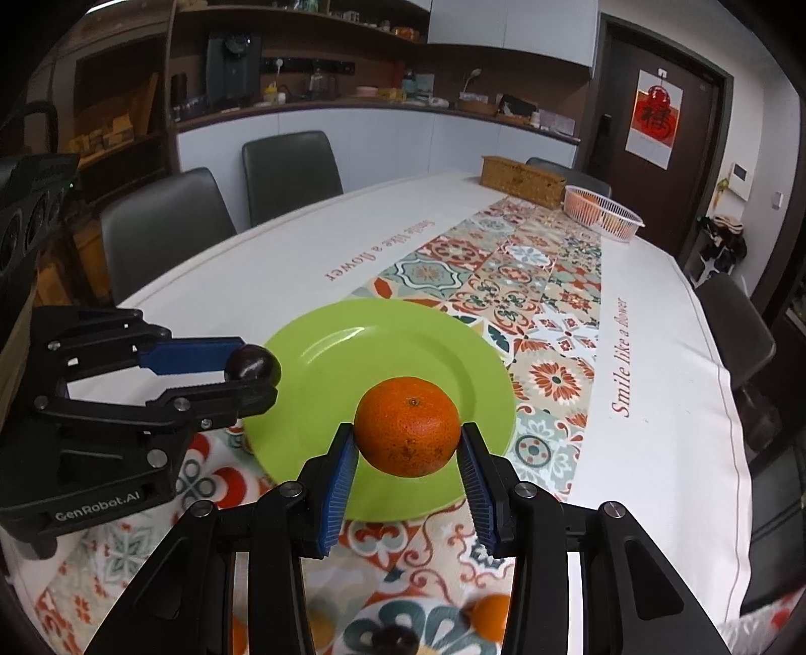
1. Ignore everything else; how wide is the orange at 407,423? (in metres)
0.040 m.
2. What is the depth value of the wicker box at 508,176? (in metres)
0.788 m.
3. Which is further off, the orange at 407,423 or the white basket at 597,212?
The white basket.
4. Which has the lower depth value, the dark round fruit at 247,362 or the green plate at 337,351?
The dark round fruit.
